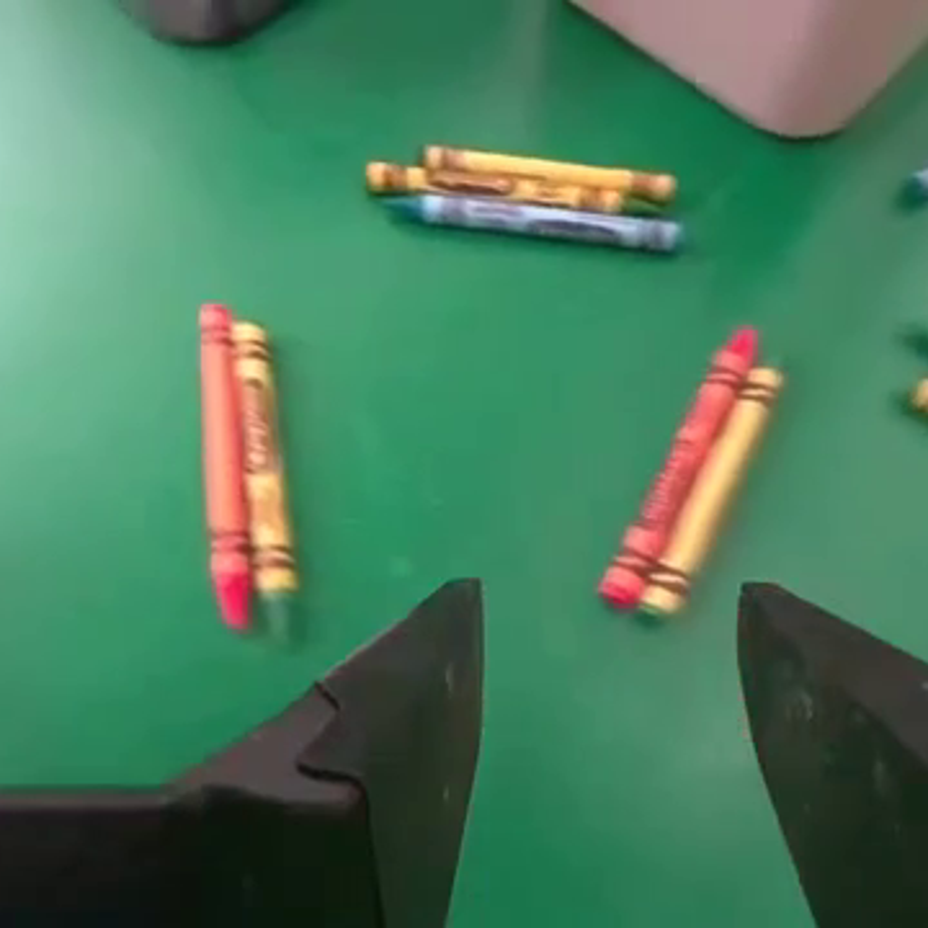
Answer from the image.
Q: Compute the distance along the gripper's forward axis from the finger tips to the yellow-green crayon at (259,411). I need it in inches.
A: 4.7
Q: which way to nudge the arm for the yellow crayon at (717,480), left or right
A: right
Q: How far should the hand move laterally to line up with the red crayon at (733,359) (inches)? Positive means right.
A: 1.7
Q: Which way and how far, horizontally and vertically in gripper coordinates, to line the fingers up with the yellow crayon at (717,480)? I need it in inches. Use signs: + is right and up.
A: 1.5, -0.9
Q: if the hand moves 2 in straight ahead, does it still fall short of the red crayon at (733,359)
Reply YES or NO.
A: YES
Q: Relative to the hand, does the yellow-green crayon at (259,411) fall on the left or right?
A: left
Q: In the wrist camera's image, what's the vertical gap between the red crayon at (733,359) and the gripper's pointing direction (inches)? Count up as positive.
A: 0.2
